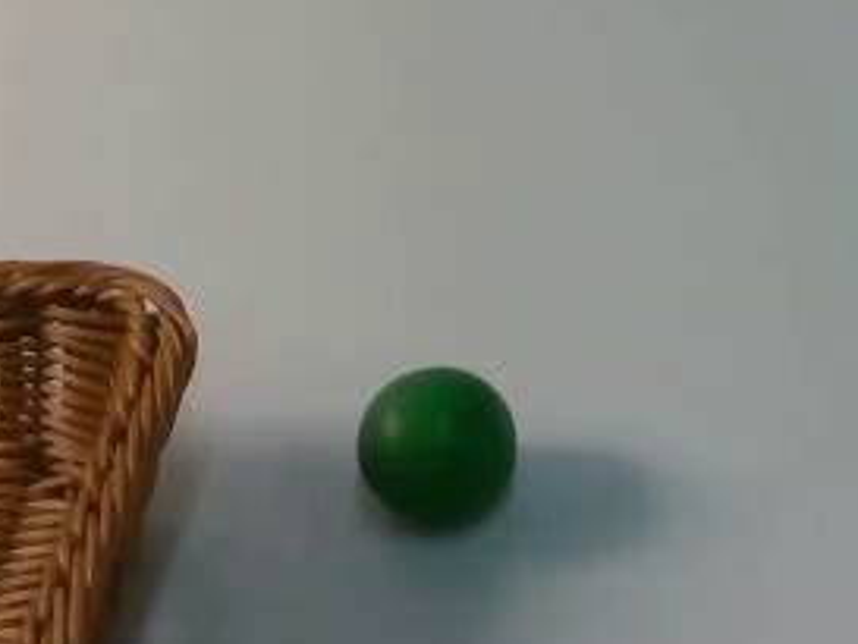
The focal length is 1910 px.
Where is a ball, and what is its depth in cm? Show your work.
Pixel: (438, 444)
Opposite edges: (436, 369), (436, 532)
Span in pixels = 532 - 369 = 163 px
Physical span ≈ 4.5 cm
Depth = focal length * physical span / span in pixels = 1910 * 4.5 / 163 = 52.7 cm
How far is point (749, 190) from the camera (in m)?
0.643
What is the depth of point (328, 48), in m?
0.725
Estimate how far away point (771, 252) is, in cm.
61.8
